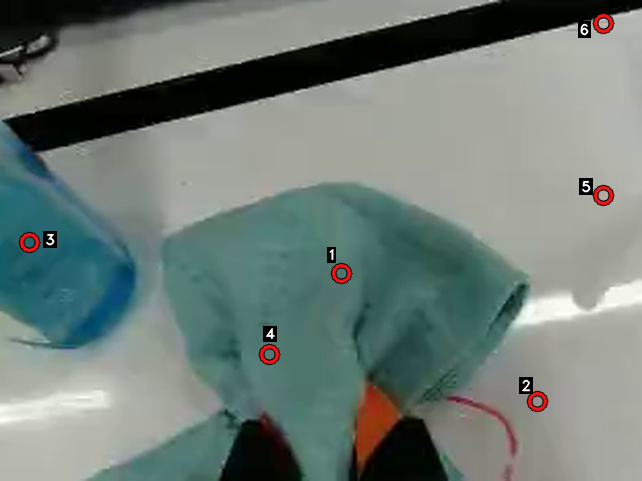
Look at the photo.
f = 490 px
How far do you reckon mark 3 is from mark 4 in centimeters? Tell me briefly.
That's roughly 10.9 cm.

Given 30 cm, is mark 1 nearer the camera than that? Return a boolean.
true

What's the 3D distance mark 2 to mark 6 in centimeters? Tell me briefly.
~22.9 cm

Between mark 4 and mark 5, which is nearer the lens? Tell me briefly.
Closer: mark 4

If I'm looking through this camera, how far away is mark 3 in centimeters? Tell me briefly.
It's roughly 18.1 cm from the lens.

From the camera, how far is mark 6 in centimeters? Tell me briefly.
About 30.4 cm from the camera.

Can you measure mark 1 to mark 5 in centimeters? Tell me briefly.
Looks like 16.9 cm.

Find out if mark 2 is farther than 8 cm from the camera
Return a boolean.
true

